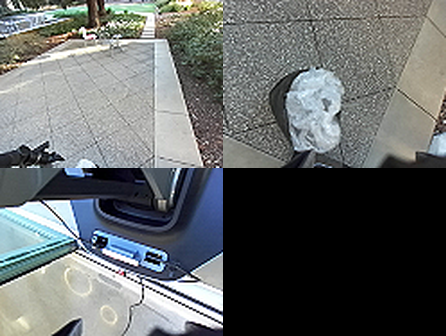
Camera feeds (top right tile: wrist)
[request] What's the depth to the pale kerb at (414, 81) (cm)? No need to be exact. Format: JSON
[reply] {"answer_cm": 132}
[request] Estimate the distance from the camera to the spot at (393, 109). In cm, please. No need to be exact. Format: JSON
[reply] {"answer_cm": 121}
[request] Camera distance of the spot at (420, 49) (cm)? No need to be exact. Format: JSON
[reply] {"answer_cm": 138}
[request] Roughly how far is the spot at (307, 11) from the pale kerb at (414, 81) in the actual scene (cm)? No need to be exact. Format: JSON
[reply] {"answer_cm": 98}
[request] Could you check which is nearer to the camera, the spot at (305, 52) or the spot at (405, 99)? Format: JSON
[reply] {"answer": "spot at (305, 52)"}
